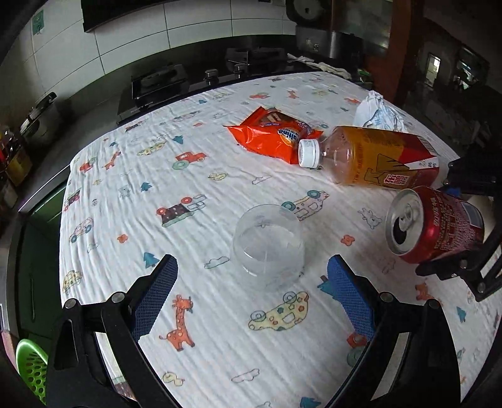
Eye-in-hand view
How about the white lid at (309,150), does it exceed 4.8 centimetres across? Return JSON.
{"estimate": false}

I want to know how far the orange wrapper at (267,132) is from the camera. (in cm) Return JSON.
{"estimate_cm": 21.5}

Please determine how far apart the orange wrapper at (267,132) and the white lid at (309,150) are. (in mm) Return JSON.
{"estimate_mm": 62}

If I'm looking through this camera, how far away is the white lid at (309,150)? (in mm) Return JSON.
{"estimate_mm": 178}

